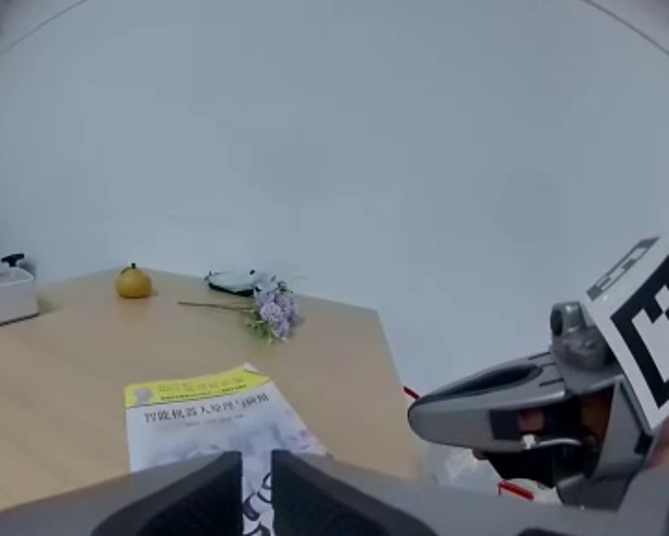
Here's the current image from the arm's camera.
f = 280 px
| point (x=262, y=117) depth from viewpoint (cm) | 88 |
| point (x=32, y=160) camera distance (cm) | 90 |
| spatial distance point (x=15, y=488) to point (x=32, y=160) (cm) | 169 |
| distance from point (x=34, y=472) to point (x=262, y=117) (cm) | 103 |
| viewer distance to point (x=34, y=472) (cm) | 11 |
